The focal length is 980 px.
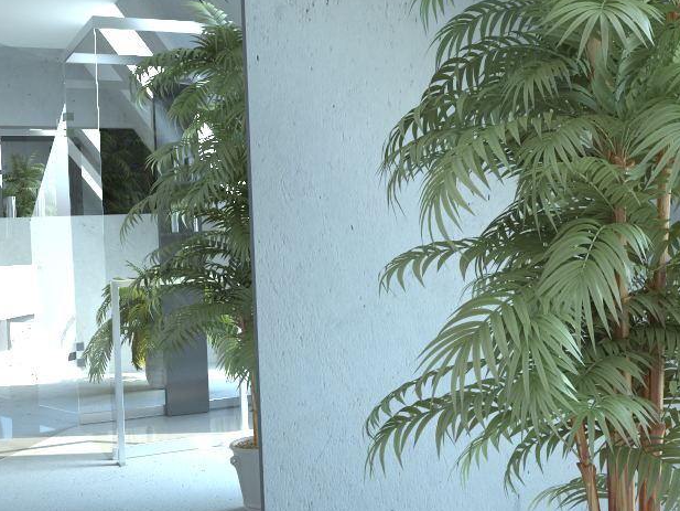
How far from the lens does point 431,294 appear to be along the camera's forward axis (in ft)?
9.36

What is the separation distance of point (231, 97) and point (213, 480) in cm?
102

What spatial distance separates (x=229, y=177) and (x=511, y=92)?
1.08 meters

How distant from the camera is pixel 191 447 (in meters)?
2.59

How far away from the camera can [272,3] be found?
8.68 feet

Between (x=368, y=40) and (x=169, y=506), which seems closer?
(x=169, y=506)

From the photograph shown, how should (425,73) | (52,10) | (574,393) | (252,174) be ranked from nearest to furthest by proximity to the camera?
(574,393), (52,10), (252,174), (425,73)

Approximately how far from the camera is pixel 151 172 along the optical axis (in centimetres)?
254

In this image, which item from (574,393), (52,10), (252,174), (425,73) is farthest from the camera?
(425,73)

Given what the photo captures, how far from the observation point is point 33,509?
244cm

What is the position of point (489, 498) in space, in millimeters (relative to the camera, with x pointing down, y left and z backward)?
(733, -453, -2940)

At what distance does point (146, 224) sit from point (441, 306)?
35.1 inches

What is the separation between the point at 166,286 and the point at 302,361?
427 millimetres

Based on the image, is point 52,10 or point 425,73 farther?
point 425,73

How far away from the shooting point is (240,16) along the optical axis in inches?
104

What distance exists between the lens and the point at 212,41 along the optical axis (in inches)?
102

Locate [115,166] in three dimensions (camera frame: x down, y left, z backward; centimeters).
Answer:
(-23, 57, -250)

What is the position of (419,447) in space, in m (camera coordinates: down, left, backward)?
(0.56, -0.23, -2.84)

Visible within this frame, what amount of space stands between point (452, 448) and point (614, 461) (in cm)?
124

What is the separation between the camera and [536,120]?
62.6 inches

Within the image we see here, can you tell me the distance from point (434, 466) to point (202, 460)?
0.70m

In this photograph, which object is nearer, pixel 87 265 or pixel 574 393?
pixel 574 393

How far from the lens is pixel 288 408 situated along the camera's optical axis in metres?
2.68
